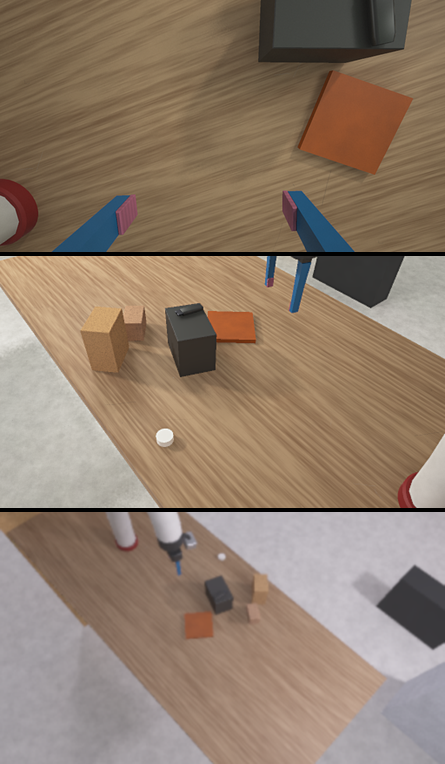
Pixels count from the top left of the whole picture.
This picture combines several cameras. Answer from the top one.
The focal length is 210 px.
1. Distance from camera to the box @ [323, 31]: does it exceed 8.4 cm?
yes
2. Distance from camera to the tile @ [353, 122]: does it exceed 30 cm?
no
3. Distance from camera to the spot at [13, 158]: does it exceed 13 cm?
yes
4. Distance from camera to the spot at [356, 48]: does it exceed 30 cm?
no
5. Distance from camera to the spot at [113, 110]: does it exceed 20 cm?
yes
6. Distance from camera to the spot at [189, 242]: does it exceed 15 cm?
yes
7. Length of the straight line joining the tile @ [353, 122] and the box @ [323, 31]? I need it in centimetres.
13.5
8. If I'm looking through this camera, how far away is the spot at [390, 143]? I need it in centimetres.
25.8
